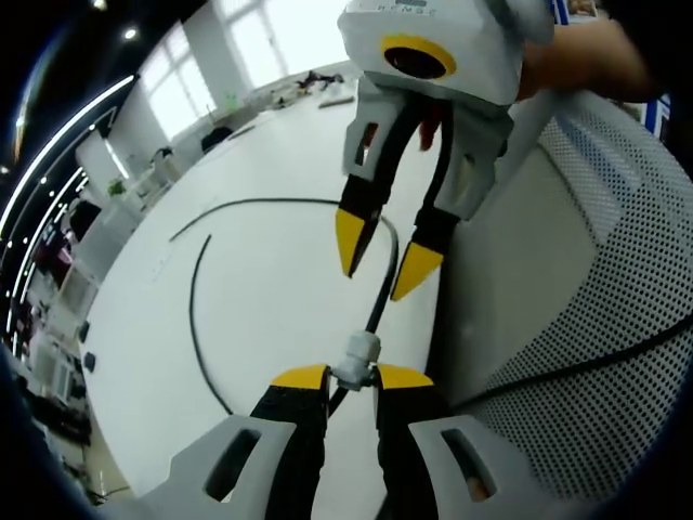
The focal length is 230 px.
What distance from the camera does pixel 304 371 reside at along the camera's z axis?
0.321 feet

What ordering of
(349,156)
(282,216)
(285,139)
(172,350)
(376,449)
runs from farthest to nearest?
(285,139), (282,216), (172,350), (376,449), (349,156)

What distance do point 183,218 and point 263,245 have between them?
0.410 metres

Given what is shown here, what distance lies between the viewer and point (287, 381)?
8.3 centimetres

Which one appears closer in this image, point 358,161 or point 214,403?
point 358,161

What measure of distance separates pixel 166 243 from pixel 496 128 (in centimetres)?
70.4

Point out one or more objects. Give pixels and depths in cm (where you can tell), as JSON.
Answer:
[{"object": "gland", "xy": [355, 358], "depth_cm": 11.6}, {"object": "cable", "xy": [379, 303]}]

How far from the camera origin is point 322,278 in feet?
0.931

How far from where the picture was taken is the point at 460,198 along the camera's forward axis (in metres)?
0.105

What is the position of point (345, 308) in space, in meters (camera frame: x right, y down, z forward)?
(-0.005, 0.051, 0.251)

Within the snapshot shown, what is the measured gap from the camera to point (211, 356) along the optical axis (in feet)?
0.811

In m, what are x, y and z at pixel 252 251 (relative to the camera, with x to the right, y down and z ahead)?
(-0.159, -0.017, 0.351)

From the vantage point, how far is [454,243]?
26.7 cm

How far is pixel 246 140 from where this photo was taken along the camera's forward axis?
0.867 meters

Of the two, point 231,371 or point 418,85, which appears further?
point 231,371

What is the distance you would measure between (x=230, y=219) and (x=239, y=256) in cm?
13.9

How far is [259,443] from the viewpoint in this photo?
0.043 metres

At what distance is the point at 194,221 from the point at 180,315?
0.299m
